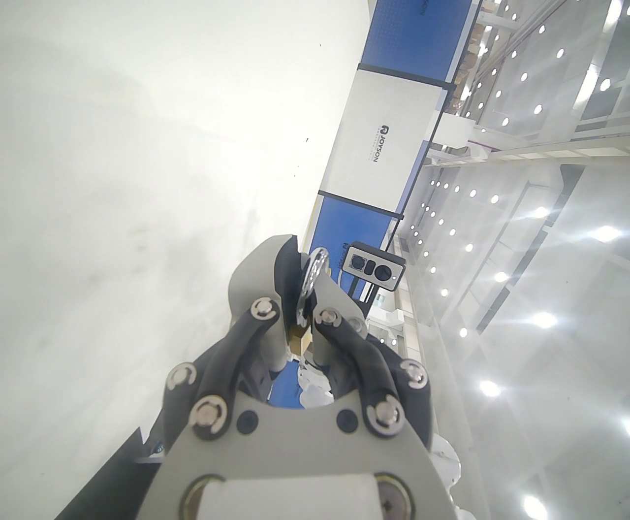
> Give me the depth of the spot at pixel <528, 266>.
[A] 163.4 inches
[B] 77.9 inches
A
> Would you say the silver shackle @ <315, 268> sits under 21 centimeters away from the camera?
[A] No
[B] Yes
B
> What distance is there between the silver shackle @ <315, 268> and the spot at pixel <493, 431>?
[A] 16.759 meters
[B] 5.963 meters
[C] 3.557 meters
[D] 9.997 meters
B
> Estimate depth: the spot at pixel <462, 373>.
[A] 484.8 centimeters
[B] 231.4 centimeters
A
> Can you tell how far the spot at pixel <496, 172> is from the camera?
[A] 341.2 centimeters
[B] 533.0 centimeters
B
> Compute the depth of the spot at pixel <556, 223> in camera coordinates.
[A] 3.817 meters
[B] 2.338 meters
A
